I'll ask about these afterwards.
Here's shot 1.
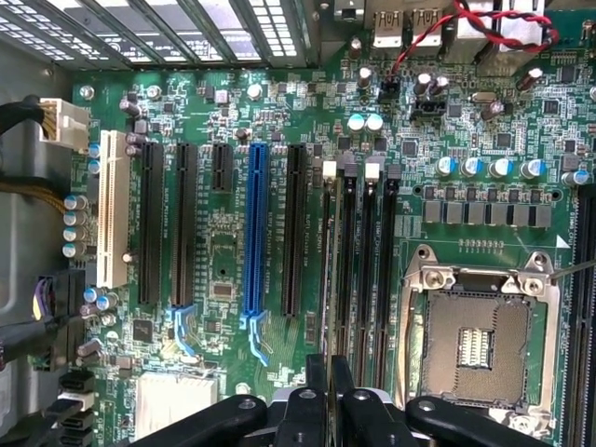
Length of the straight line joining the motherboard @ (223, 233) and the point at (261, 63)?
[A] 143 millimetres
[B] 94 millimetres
B
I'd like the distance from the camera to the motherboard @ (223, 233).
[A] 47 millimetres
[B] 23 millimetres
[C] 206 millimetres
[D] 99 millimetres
C
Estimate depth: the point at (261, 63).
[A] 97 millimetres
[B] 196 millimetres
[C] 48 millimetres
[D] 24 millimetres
B
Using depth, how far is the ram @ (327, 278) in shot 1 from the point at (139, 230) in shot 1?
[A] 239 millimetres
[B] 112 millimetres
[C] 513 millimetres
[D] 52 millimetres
B
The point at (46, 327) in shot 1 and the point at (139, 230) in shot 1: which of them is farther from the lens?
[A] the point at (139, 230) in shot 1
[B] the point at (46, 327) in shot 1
A
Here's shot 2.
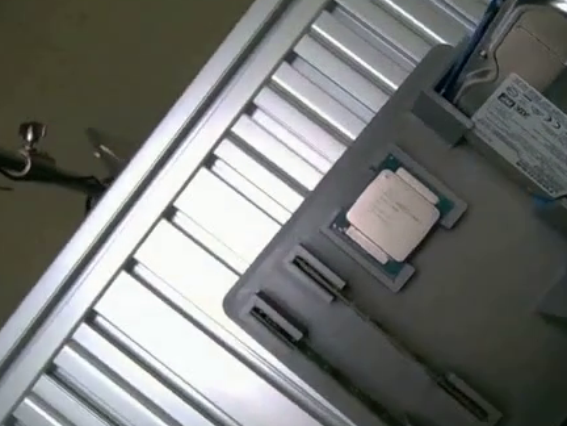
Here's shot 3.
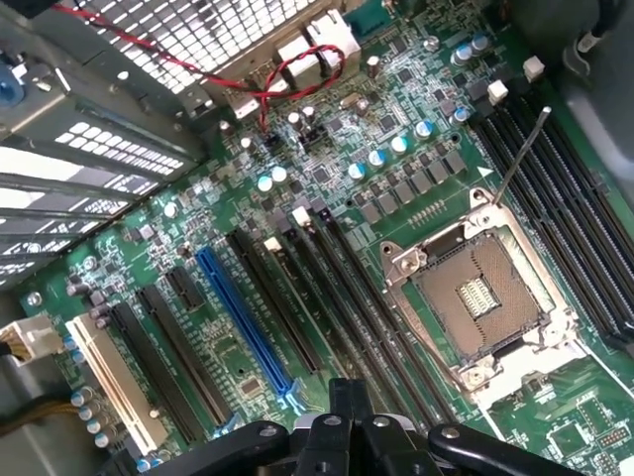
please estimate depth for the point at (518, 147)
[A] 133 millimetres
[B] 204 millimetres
B
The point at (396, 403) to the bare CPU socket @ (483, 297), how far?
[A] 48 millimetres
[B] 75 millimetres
B
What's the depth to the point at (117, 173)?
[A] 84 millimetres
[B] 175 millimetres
B
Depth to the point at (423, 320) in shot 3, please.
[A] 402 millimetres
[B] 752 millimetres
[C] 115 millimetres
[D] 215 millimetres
D
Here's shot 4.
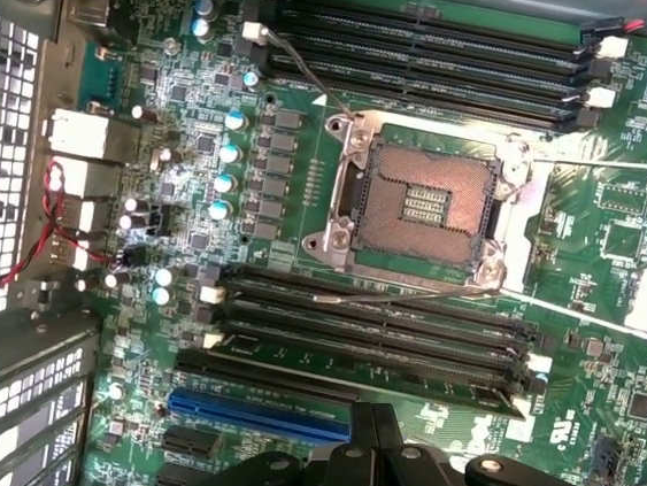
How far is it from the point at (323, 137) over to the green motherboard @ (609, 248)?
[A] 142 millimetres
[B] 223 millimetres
A
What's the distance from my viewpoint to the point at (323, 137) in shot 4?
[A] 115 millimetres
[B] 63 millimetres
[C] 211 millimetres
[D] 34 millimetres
C
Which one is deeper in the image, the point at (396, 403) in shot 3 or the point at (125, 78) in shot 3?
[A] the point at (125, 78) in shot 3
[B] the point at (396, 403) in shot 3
B
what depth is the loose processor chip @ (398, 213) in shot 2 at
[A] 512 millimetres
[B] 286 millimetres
B
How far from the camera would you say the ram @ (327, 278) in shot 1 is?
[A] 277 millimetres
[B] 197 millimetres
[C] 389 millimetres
B
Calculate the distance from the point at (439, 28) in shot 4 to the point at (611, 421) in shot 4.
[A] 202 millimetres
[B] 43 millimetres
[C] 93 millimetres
A
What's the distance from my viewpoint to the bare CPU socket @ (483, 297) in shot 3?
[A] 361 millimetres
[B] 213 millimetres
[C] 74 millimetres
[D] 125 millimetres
B
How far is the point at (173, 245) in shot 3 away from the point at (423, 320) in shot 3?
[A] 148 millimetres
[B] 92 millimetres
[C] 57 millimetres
A
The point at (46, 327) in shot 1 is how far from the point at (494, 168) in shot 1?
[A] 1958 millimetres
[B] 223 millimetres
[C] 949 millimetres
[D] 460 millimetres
B
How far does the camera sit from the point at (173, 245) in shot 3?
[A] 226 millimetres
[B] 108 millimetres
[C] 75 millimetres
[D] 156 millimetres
A
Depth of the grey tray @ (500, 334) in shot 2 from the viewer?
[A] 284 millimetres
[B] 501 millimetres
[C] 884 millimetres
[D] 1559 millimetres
A
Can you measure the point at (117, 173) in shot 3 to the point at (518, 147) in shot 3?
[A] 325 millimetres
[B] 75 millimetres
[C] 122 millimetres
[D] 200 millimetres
D
